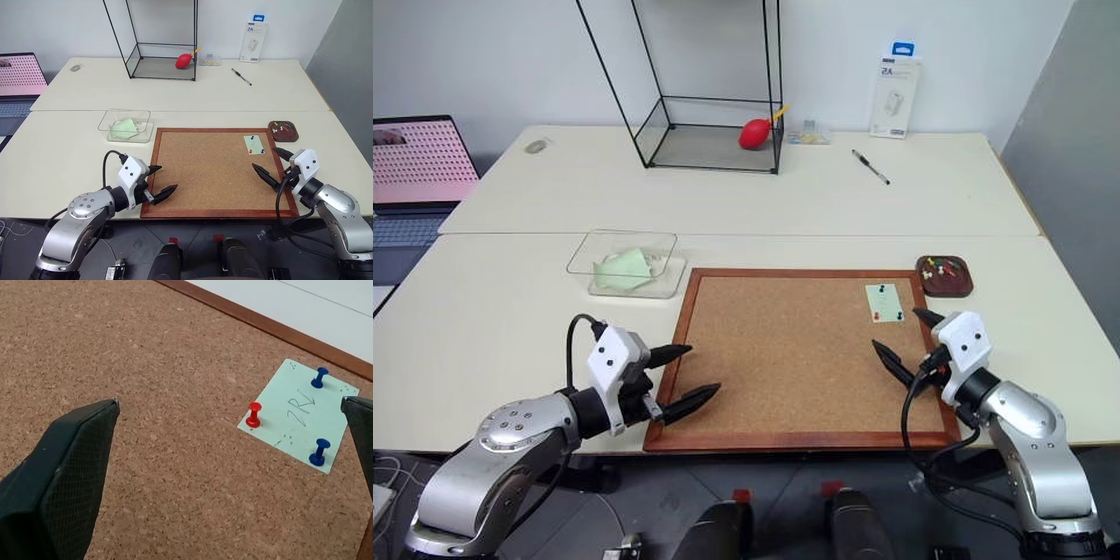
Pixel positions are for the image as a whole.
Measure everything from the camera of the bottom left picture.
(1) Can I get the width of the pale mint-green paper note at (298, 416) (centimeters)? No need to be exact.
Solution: 5 centimeters
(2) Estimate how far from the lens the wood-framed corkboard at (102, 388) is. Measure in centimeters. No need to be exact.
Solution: 18 centimeters
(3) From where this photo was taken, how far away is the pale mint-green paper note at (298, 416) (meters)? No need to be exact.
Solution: 0.18 meters
